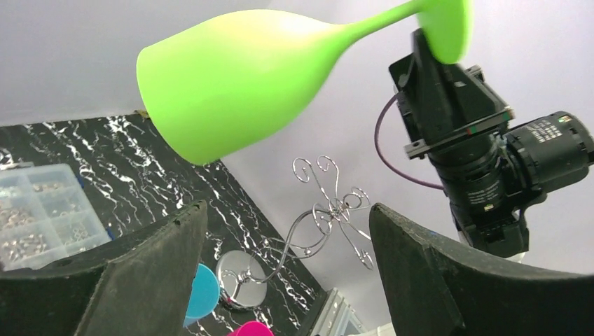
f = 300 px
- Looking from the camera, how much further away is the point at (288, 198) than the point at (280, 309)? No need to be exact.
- 0.18m.
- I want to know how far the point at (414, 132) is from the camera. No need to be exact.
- 0.28m.
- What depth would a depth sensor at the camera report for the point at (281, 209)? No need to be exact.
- 0.95m.
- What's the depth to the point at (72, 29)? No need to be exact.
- 0.51m.
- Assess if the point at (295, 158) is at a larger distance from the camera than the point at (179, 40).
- Yes.
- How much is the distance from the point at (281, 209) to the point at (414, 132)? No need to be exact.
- 0.70m.
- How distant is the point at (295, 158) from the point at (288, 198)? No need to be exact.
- 0.13m.
